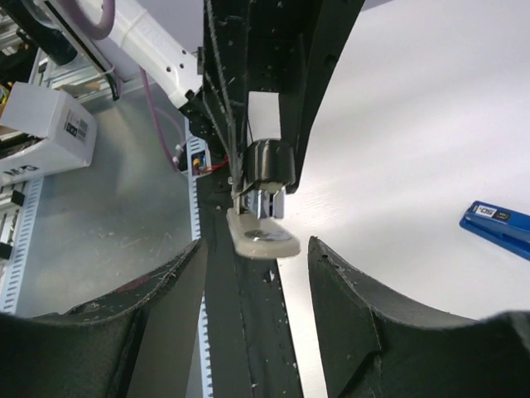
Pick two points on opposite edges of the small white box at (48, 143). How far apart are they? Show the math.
Actual size ~ 17.2 cm
Edges: (48, 89), (48, 174)
Size in the image = 174 - 89 = 85 px
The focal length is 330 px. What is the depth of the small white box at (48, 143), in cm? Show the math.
Depth = focal length * actual size / size in the image = 330 * 17.2 / 85 = 66.8 cm
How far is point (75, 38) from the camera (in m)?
0.681
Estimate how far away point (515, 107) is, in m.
0.489
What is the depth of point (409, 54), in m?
0.595
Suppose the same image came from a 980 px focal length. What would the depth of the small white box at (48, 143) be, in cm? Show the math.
Depth = focal length * actual size / size in the image = 980 * 17.2 / 85 = 198.3 cm
